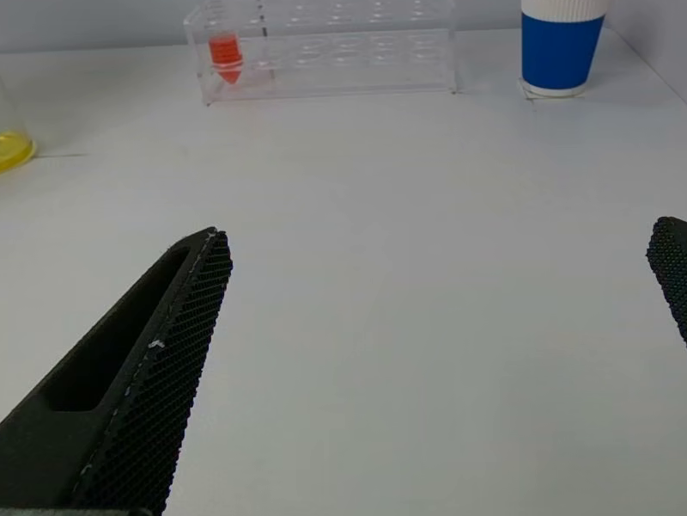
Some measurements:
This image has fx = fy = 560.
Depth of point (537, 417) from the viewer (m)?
0.24 meters.

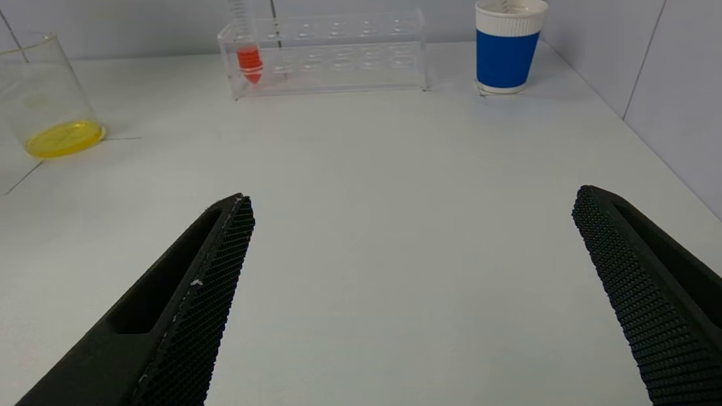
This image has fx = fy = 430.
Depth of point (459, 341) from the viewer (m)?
0.24 meters.

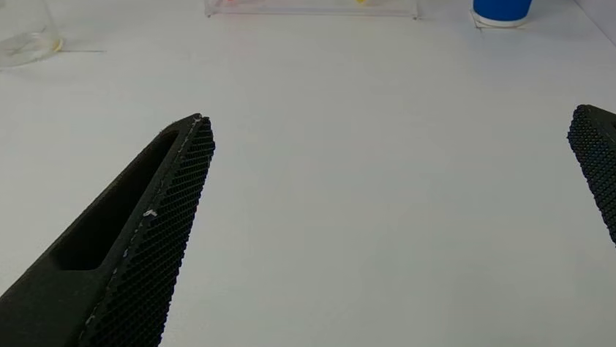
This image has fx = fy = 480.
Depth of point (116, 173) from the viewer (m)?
0.34 meters.

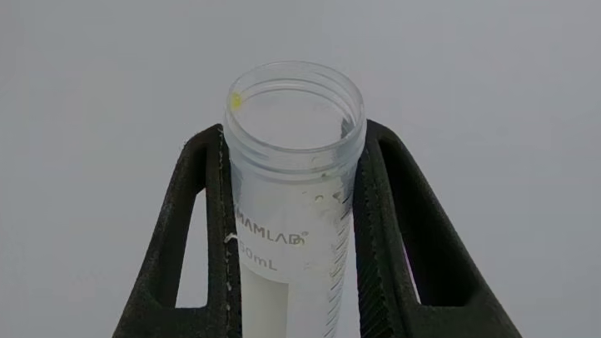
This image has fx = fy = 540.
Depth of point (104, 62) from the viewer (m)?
0.38 meters.

